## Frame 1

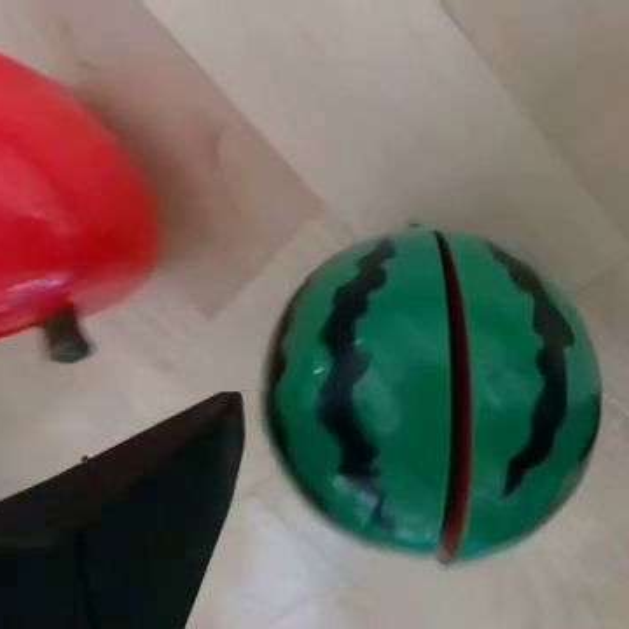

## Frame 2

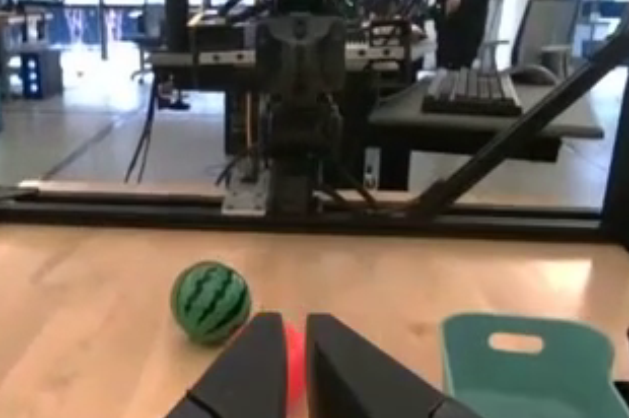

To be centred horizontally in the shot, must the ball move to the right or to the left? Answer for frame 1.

Left.

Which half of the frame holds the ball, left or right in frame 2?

Left.

